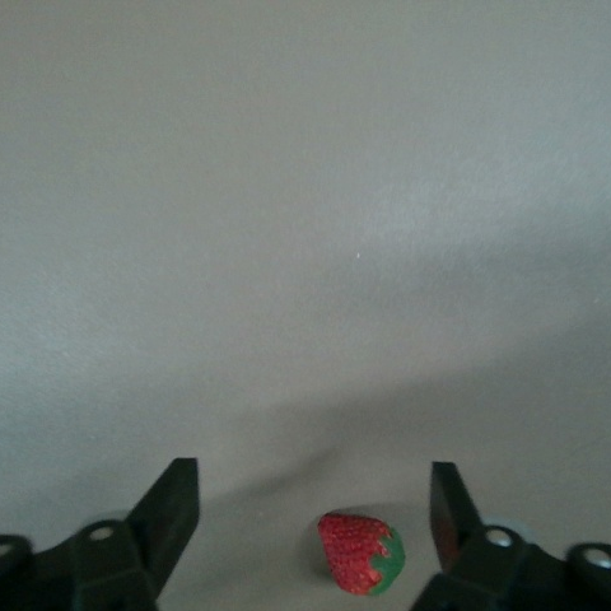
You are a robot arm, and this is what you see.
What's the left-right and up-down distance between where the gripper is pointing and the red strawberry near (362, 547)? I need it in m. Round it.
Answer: right by 0.02 meters; down by 0.04 meters
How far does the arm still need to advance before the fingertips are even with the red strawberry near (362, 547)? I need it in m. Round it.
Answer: 0.04 meters
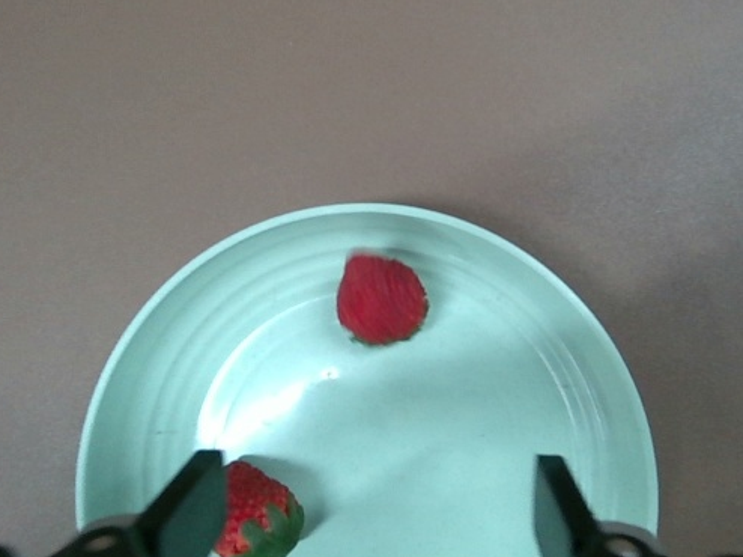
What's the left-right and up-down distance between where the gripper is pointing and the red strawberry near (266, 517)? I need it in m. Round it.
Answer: left by 0.04 meters; down by 0.02 meters
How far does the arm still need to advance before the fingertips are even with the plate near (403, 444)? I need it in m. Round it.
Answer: 0.05 meters
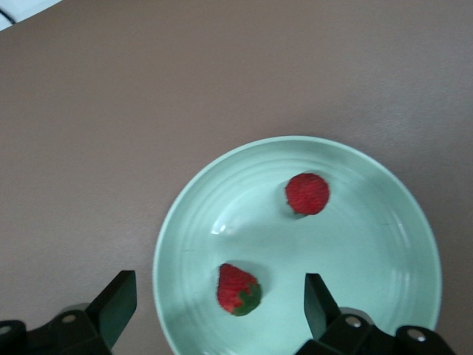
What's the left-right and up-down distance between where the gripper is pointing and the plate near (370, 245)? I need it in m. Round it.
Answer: right by 0.11 meters; up by 0.01 meters
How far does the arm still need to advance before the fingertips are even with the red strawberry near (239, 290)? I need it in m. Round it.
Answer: 0.03 meters
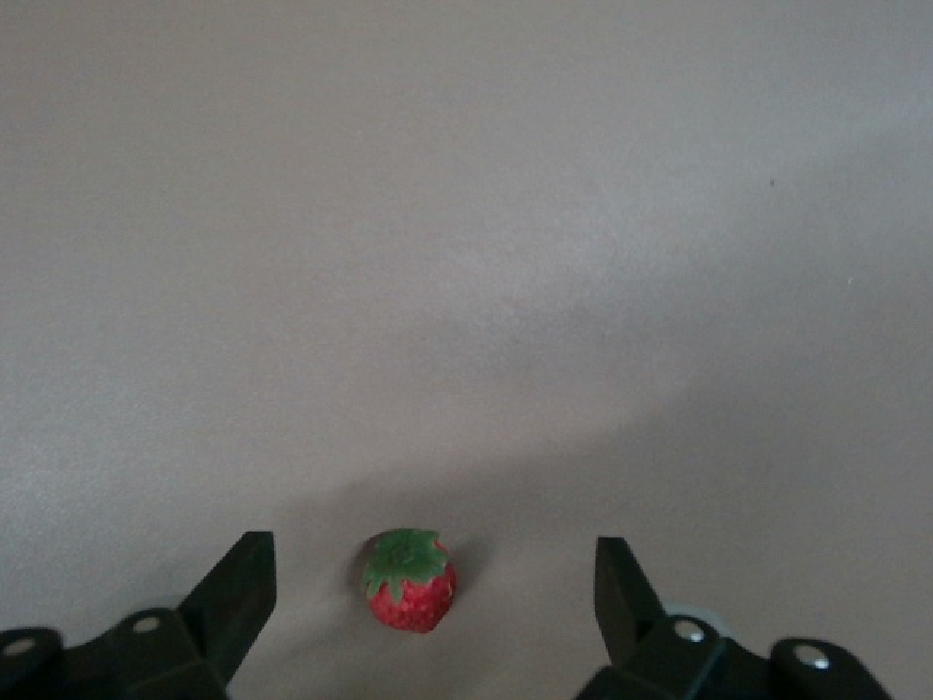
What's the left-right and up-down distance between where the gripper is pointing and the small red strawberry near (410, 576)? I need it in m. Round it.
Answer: left by 0.01 meters; down by 0.01 meters
